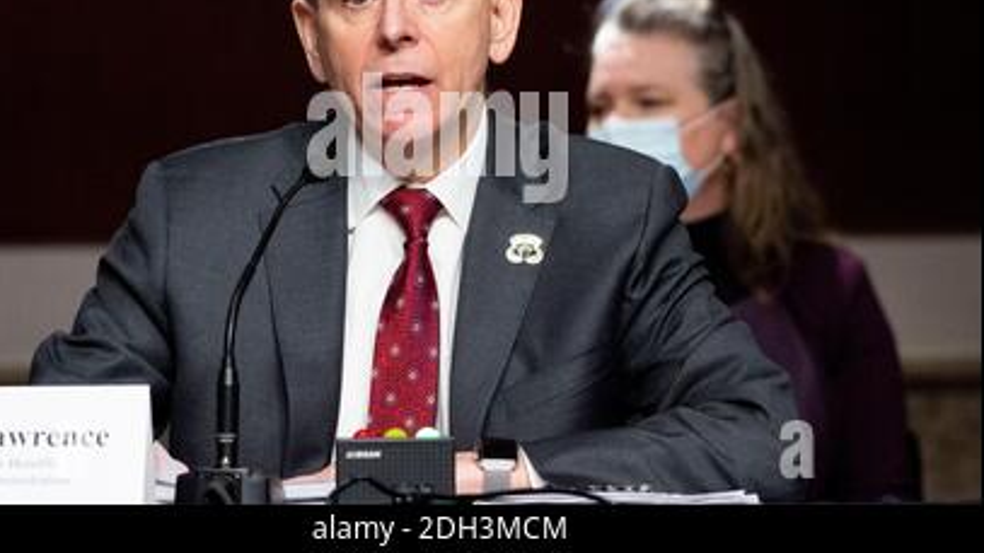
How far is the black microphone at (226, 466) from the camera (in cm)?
280.6
